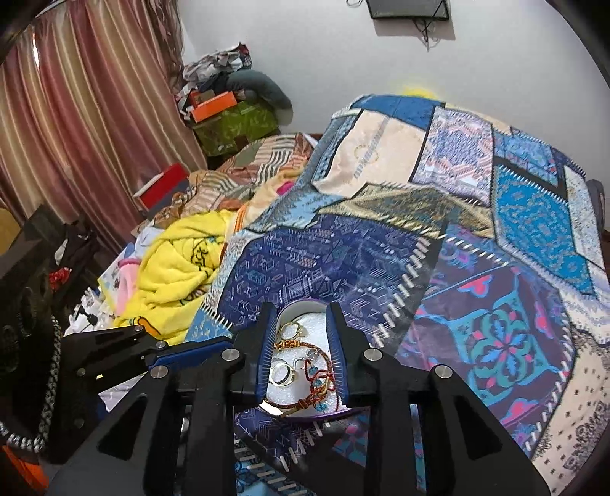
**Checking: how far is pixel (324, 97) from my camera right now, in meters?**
1.246 meters

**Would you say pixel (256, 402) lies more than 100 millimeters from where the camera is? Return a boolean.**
false

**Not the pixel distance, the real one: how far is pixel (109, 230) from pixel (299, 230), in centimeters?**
167.5 centimeters

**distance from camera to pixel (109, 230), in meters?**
1.277 meters

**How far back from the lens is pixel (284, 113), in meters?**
1.485 meters

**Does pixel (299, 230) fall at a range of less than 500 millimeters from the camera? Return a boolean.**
true

